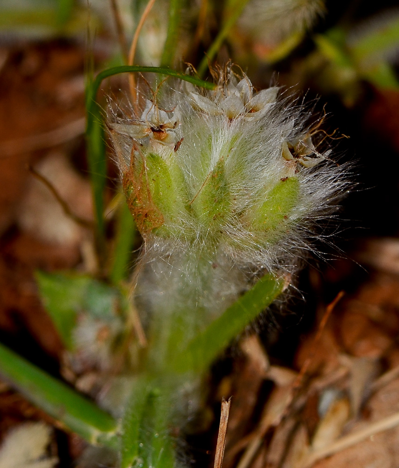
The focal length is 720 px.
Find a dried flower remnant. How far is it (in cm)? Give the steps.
Position in the image: (227, 173)
Endpoints: (111, 135), (336, 207)
Size in the image = sqrt((336 - 111)^2 + (207 - 135)^2) = 236 px
Real size ≈ 1.1 cm
Distance = focal length * real size / size in the image = 720 * 1.1 / 236 = 3.4 cm
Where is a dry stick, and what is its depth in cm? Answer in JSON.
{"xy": [318, 338], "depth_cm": 4.1}
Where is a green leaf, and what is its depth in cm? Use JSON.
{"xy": [228, 325], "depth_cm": 3.8}
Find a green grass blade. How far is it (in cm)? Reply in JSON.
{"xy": [96, 164], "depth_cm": 4.2}
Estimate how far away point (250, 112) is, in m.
0.034
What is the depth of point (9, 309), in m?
0.051
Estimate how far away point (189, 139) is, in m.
0.034
